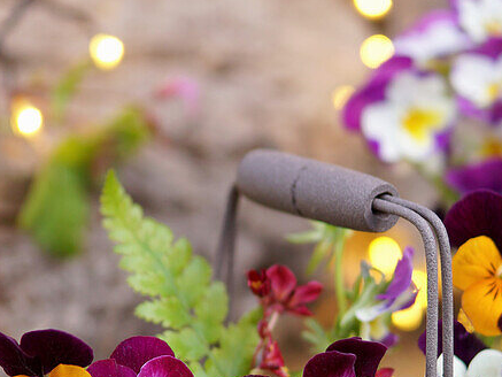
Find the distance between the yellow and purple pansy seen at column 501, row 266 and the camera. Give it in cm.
It's 40.6 centimetres away.
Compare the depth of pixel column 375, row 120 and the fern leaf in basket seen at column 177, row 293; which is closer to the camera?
It's the fern leaf in basket seen at column 177, row 293.
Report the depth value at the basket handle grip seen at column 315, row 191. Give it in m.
About 0.414 metres from the camera.
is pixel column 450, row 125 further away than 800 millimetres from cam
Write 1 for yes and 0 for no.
0
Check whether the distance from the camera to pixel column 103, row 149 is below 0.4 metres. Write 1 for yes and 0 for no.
0
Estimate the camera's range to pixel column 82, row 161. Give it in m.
0.567 metres.
